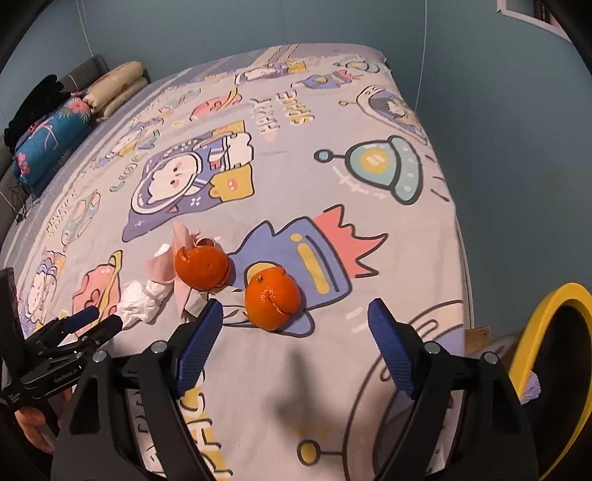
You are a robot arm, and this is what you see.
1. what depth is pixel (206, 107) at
Close to 53.3 centimetres.
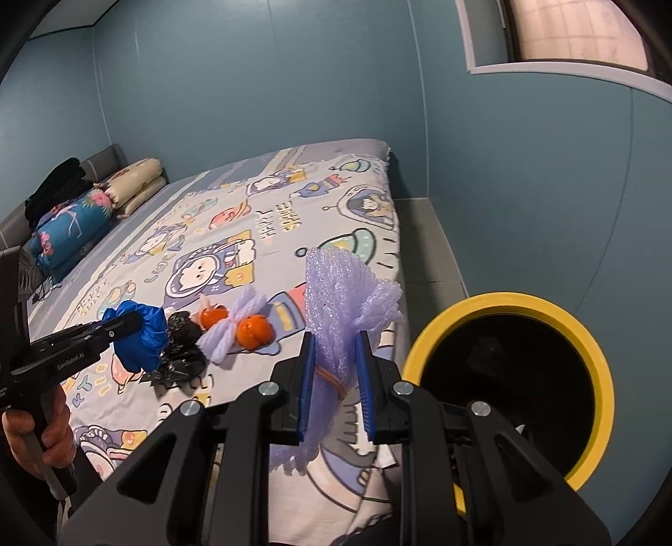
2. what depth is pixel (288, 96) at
Close to 136.5 centimetres.
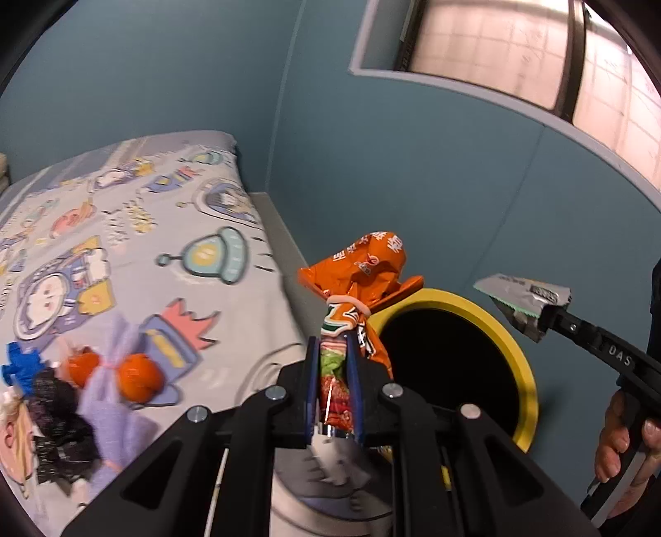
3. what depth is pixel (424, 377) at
Close to 40.2 centimetres.
